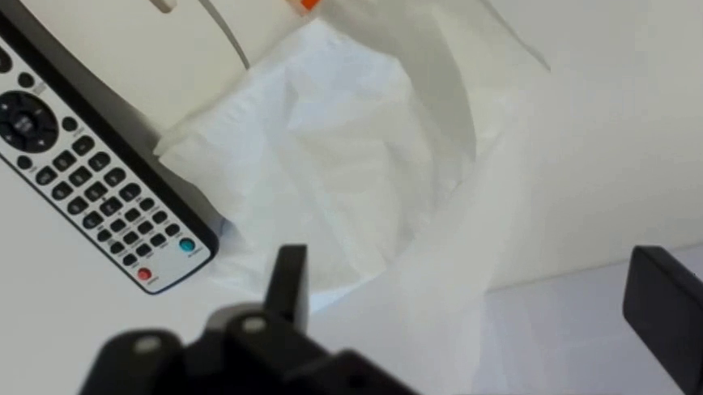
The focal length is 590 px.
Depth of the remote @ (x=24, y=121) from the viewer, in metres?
Its depth is about 0.273 metres.
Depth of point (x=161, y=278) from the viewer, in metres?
Its depth is about 0.312 metres.
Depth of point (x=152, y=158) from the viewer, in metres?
Its depth is about 0.301 metres.
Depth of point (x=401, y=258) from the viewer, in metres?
Its depth is about 0.324 metres.
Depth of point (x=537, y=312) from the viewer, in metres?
Its depth is about 0.330 metres.
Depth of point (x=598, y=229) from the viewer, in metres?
Its depth is about 0.306 metres.
